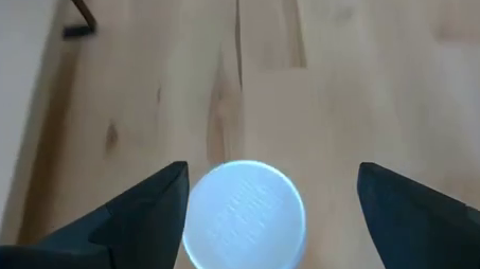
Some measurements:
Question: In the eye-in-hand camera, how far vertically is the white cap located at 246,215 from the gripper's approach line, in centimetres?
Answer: down: 2.8

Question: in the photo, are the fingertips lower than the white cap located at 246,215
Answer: no

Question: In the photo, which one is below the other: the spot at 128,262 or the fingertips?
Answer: the spot at 128,262

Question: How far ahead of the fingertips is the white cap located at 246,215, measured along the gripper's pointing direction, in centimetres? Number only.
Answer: 1.8

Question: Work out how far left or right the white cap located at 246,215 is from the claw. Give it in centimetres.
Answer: left: 0.9

